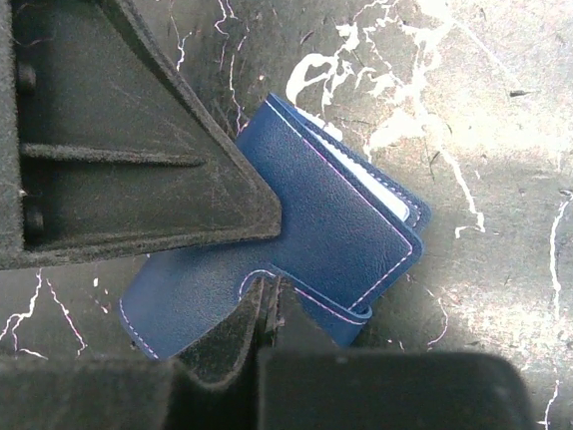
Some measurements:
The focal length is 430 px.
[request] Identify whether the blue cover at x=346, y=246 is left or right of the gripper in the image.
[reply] right
